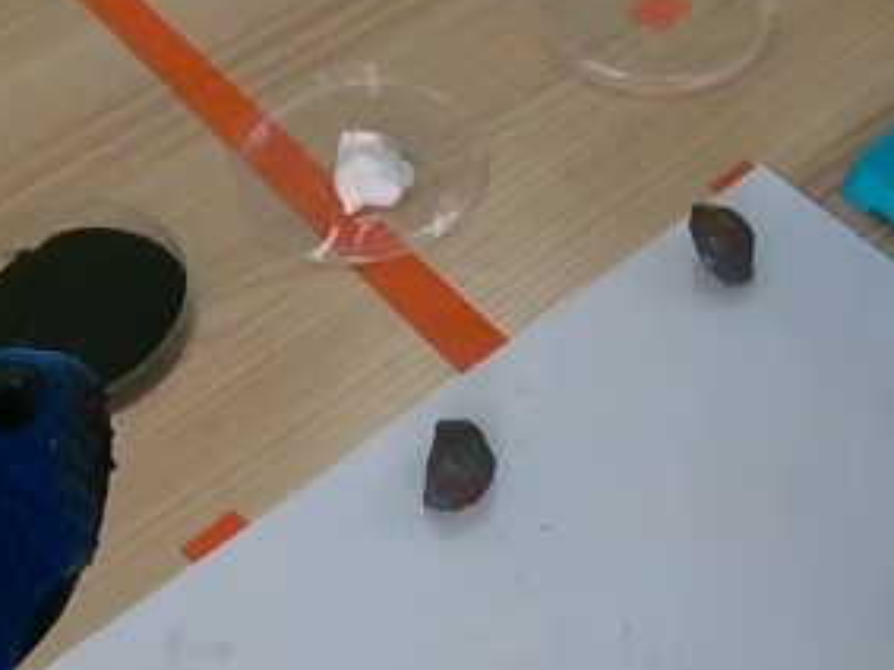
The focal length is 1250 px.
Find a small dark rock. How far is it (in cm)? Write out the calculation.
Location: (459, 459)
Opposite edges: (459, 421), (459, 510)
Span in pixels = 510 - 421 = 89 px
Real span ≈ 2.6 cm
Depth = focal length × real span / span in pixels = 1250 × 2.6 / 89 = 36.5 cm
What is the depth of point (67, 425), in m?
0.11
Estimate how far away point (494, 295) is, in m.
0.41
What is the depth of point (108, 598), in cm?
35.8
